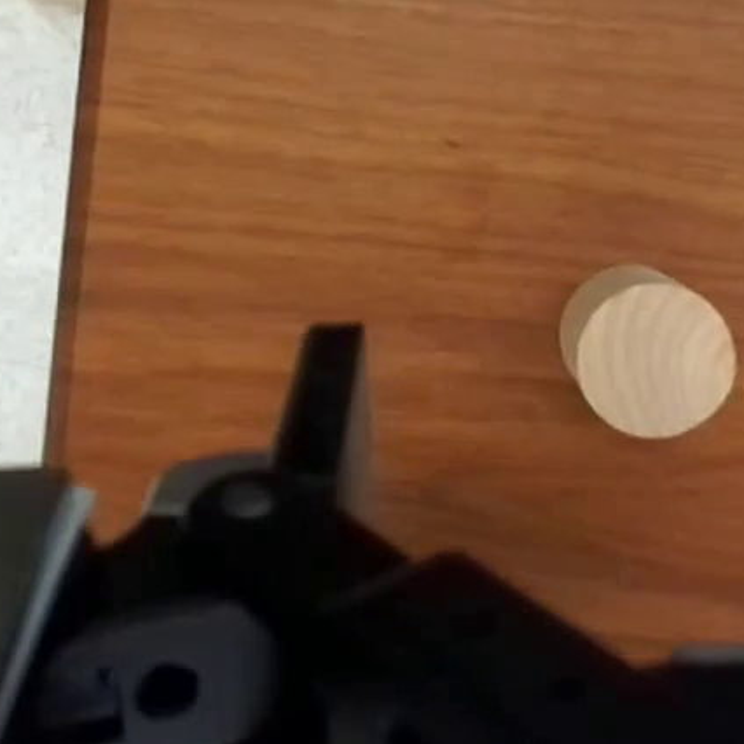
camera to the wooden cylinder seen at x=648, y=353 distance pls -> Roughly 24.3 centimeters
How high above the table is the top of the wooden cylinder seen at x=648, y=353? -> Roughly 3.0 centimeters
